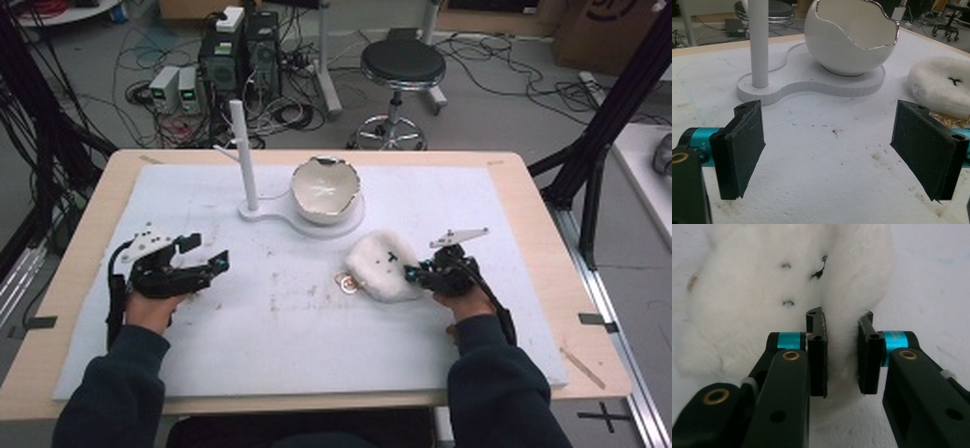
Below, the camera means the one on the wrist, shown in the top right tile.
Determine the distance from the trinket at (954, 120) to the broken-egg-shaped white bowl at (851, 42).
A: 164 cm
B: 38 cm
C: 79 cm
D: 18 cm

D

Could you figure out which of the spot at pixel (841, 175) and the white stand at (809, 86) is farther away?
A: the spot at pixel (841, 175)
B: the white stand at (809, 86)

B

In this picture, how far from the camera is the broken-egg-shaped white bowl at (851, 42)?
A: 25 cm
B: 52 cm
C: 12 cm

A

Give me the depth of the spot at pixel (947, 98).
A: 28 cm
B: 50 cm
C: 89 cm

A

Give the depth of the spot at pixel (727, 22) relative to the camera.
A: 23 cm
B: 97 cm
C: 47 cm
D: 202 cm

D

